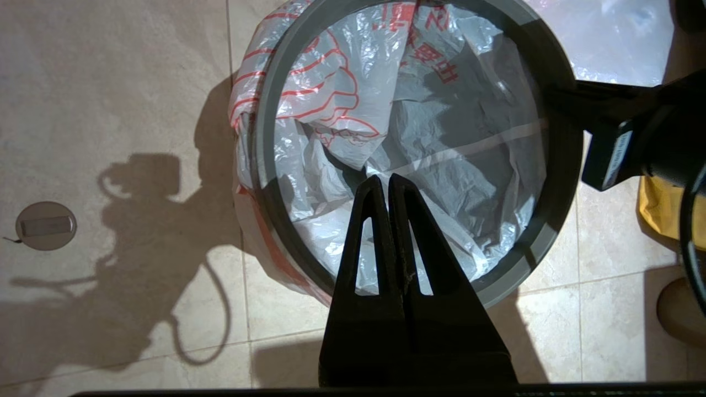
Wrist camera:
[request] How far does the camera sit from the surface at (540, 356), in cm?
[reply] Estimated at 65.4 cm.
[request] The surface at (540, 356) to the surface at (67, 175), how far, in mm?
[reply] That's roughly 802 mm.
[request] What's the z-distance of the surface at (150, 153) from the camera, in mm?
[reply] Looks like 480 mm.
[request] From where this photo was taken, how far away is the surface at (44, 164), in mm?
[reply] The camera is 448 mm from the surface at (44, 164).
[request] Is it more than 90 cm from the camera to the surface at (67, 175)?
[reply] nope
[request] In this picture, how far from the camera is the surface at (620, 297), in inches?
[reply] It's roughly 28.0 in from the lens.
